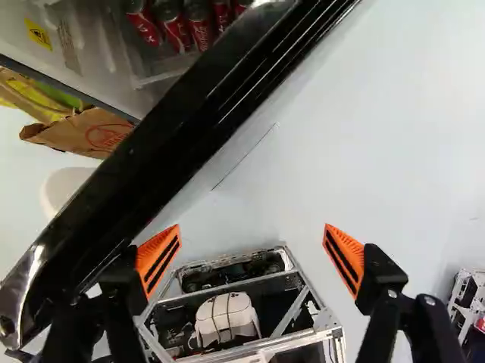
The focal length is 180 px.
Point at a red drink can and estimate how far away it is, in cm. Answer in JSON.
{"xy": [170, 22], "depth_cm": 35.4}
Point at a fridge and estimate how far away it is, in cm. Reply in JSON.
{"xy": [78, 33], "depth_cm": 28.7}
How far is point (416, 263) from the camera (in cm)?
98.5
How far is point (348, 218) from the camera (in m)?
0.944
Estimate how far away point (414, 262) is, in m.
0.984
